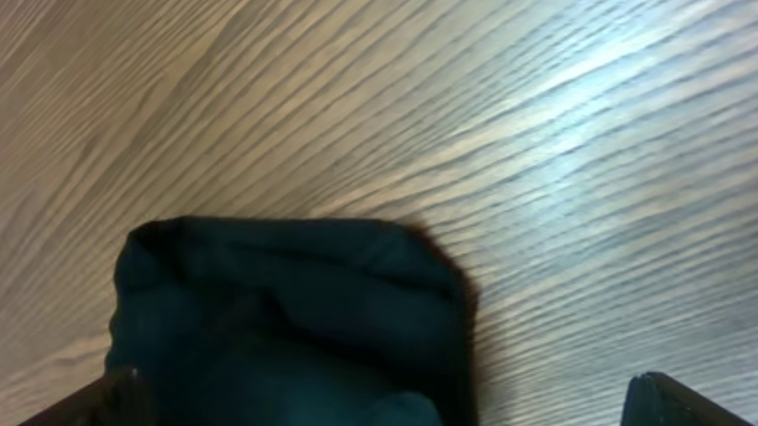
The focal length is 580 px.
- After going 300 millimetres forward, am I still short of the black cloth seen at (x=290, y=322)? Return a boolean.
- false
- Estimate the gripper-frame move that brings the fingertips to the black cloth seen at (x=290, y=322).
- Move 56 millimetres to the left, 135 millimetres down and 196 millimetres forward.
